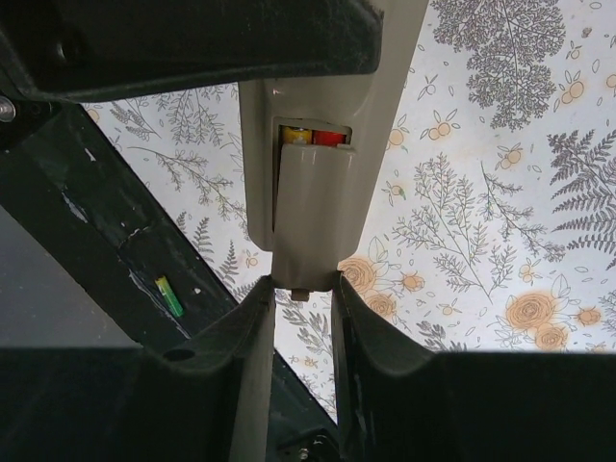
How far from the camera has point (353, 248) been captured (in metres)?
0.151

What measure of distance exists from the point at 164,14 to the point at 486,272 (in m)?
0.328

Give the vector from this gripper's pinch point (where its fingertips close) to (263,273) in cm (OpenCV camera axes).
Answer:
(-4.0, 1.6, 19.8)

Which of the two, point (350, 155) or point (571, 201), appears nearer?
point (350, 155)

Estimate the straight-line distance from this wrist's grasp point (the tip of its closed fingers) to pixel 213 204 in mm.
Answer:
194

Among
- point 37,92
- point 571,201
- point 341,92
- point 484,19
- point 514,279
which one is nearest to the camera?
point 37,92

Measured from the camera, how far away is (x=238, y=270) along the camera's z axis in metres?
0.347

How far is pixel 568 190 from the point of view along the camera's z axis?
30.2 centimetres

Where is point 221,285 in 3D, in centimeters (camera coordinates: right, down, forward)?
(-8.2, 4.7, 35.7)

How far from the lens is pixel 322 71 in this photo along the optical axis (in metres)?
0.090

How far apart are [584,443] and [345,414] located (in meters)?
0.072

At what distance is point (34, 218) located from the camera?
33.4cm

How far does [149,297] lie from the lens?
364 millimetres

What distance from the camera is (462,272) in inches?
13.30

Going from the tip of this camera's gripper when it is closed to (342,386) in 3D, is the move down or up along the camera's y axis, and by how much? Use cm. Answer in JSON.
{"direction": "down", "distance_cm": 2.2}

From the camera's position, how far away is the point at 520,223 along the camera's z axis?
31.6 cm

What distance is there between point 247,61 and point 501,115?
0.253 metres

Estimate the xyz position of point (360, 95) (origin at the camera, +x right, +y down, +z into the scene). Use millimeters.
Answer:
(16, -43, 116)

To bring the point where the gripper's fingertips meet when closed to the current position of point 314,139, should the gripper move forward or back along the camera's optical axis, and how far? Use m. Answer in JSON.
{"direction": "back", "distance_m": 0.023}

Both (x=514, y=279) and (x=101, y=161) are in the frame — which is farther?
(x=514, y=279)

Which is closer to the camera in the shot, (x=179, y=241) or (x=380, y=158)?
(x=380, y=158)

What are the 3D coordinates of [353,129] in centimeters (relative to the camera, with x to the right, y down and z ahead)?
(1.5, -3.4, 12.2)

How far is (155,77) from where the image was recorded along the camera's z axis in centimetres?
8.9

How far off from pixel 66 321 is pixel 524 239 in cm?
44.4

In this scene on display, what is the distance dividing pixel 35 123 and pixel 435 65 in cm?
31.1

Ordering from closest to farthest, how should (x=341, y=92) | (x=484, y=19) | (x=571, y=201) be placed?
(x=341, y=92), (x=484, y=19), (x=571, y=201)

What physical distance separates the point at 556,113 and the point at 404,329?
0.223m
